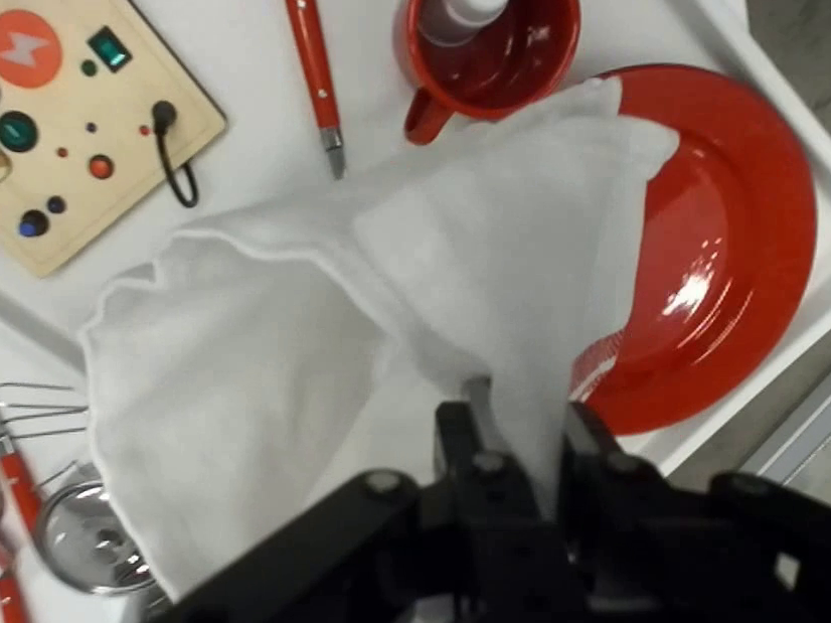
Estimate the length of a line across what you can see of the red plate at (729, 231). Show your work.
Real span ≈ 23.7 cm
Edges: (697, 413), (714, 74)
Span in pixels = √((714 - 697)² + (413 - 74)²) = 339 px
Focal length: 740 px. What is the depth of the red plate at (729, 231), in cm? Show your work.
Depth = focal length · real span / span in pixels = 740 · 23.7 / 339 = 51.7 cm
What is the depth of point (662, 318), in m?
0.533
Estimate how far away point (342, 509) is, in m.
0.113
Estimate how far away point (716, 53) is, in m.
0.466
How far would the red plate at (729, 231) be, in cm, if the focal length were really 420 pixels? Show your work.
Depth = focal length · real span / span in pixels = 420 · 23.7 / 339 = 29.4 cm
